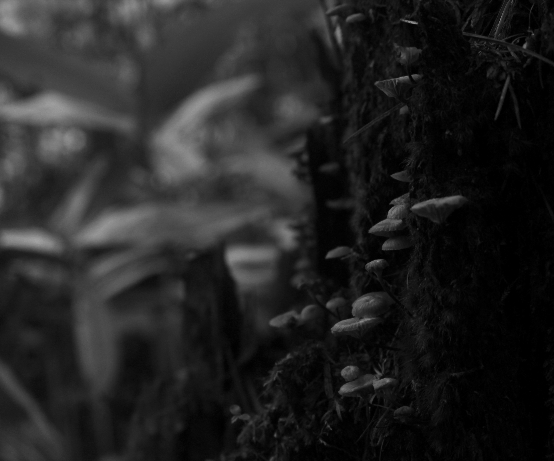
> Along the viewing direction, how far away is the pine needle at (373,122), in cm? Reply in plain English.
The pine needle at (373,122) sits about 23.2 cm away.
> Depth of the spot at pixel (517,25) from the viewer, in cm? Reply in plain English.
The spot at pixel (517,25) sits about 22.7 cm away.
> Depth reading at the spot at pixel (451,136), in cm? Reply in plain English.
The camera is 22.0 cm from the spot at pixel (451,136).
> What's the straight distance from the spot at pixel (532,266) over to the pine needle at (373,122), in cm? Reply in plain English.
It comes to 6.3 cm.
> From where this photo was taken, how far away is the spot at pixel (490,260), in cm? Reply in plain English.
Roughly 21.9 cm from the viewpoint.
